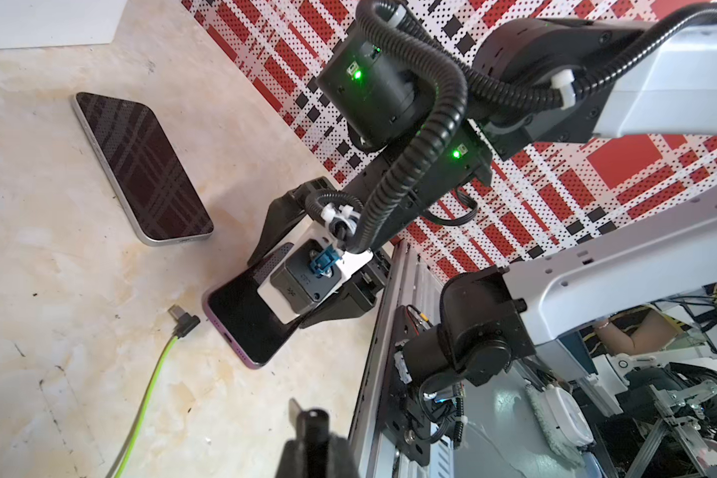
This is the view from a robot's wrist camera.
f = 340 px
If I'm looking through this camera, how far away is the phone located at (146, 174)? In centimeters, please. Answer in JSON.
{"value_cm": 29.6}
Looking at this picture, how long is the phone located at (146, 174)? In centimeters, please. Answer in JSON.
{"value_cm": 14.9}
